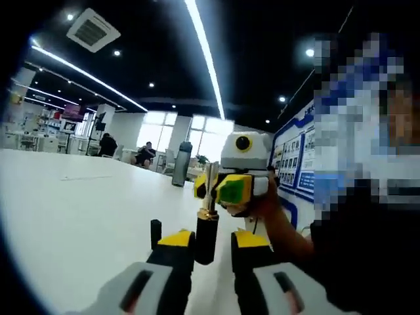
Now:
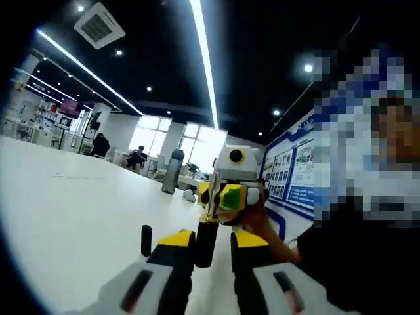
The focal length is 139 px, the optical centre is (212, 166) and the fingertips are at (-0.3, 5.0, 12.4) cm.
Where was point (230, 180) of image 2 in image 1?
[237, 170]
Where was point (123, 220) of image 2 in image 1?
[132, 216]
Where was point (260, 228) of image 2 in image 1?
[272, 217]
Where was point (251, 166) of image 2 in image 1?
[260, 153]
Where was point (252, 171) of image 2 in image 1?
[261, 159]
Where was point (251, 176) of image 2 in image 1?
[260, 164]
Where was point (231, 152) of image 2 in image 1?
[238, 139]
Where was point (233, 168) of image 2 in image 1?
[241, 157]
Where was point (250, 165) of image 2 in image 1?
[258, 152]
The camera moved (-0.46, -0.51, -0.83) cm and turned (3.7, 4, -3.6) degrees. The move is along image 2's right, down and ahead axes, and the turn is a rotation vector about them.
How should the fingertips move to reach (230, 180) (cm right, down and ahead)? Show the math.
In image 1: (237, 170)
Lens distortion: small
With the camera's turn undone = (237, 170) rotated by (-3.7, -4, 3.6) degrees = (227, 180)
Shift in x = 227 - 230 = -3 px, too small to triangulate
Depth by eye ~ 22.9 cm
Right of the camera = (x - centre x) * depth / focal length = (230 - 212) * 22.9 / 139 = 3.0 cm
Down from the camera = (y - centre y) * depth / focal length = (180 - 166) * 22.9 / 139 = 2.3 cm
From the fingertips = (right, down, depth) - fingertips = (3.0, 2.3, 22.9) - (-0.3, 5.0, 12.4) = (3.3, -2.7, 10.5) cm
Between the fingers? no
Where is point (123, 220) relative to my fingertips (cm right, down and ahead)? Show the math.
In image 1: (132, 216)
Lens distortion: too large to triangulate
Depth by eye ~ 24.8 cm
Right of the camera ~ -20.0 cm
Down from the camera ~ 12.1 cm
From the fingertips = (right, down, depth) - fingertips = (-20.0, 12.1, 24.8) - (-0.3, 5.0, 12.4) = (-19.7, 7.1, 12.4) cm
Between the fingers? no
